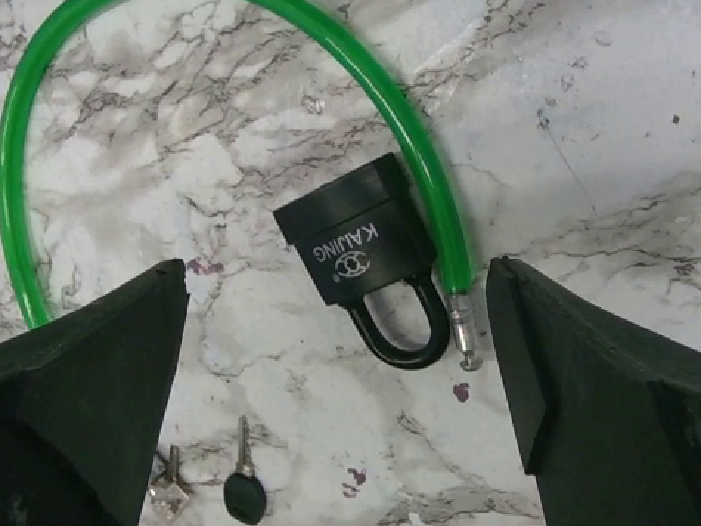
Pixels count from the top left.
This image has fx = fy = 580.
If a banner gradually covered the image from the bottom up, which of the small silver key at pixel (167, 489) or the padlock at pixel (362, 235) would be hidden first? the small silver key
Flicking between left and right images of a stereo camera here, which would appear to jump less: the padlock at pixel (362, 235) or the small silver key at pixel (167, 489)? the small silver key
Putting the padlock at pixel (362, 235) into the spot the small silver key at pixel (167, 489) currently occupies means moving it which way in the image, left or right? left
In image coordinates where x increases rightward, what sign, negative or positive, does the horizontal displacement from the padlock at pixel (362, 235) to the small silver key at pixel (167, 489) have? negative
